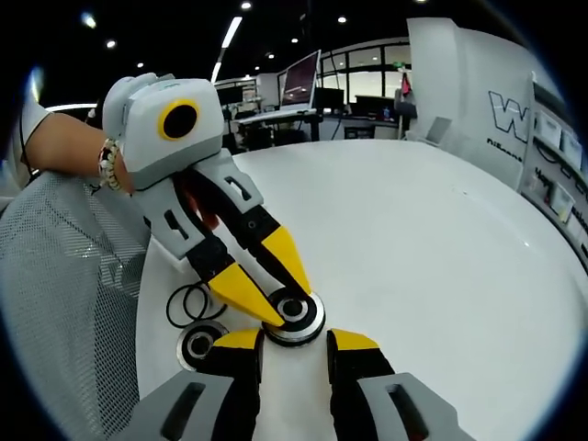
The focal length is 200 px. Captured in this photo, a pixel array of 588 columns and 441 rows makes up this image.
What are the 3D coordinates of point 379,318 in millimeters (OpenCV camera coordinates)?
(62, 64, 127)

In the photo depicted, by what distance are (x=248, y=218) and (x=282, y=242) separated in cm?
2.7

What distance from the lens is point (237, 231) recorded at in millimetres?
130

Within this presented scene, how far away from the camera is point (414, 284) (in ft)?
0.479

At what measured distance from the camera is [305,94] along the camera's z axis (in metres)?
0.552

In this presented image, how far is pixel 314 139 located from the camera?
2.338 ft

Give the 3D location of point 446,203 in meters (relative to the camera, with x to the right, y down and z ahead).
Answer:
(0.247, -0.048, 0.250)

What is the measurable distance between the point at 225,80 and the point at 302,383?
5277 mm

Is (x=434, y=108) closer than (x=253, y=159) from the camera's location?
No

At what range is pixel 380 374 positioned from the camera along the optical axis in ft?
0.187

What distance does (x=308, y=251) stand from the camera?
0.186m

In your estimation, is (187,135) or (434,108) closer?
(187,135)

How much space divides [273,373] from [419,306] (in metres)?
0.123

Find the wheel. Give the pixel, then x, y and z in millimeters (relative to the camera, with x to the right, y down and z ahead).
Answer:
(296, 316), at (0, 52, 114)

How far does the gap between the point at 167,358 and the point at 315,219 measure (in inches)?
8.11

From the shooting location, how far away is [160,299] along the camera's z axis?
142mm

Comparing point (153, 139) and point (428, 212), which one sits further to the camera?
point (428, 212)

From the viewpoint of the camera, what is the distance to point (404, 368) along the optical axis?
9.3 cm
